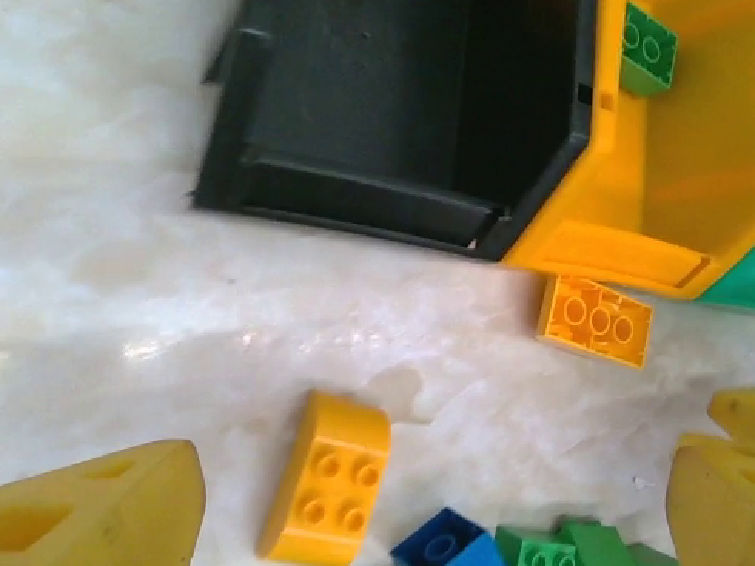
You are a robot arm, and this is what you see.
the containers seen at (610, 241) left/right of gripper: Right
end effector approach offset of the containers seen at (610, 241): 6.6 in
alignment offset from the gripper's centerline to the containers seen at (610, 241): Right by 3.0 in, down by 1.5 in
